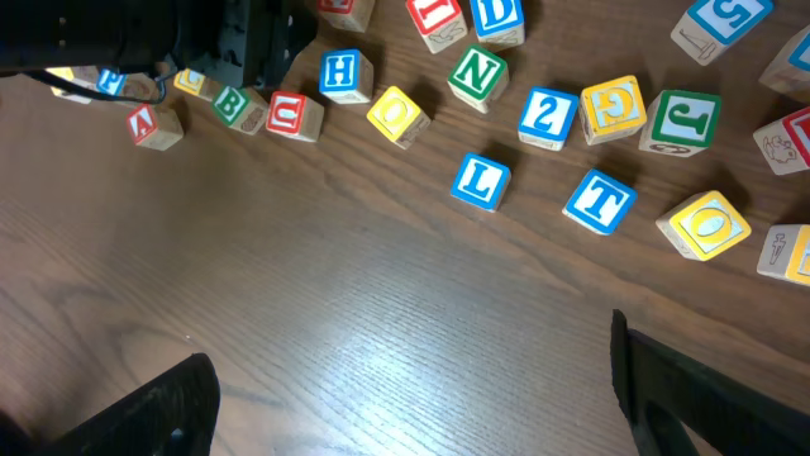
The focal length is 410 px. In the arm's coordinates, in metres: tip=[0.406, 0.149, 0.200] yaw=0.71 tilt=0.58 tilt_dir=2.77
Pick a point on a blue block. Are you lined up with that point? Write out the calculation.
Blue block: pixel (482, 179)
Going straight down, the gripper lands at: (488, 295)
Offset right in the picture: about 0.001 m
Offset up in the picture: about 0.078 m
Picture right, in the arm's axes = (cos(yaw), sin(yaw)) = (cos(0.71), sin(0.71)) = (0.758, 0.652)
Picture up, in the arm's axes = (-sin(yaw), cos(yaw)) = (-0.652, 0.758)
Move = offset right * picture right + offset up * picture up = 0.001 * (0.758, 0.652) + 0.078 * (-0.652, 0.758) = (-0.050, 0.060) m
Goal = tip + move = (0.406, 0.149) + (-0.050, 0.060) = (0.356, 0.209) m
Length of the move = sqrt((-0.050)^2 + 0.060^2) = 0.078 m
Lined up (within 0.02 m)? 0.078 >= 0.02, so no
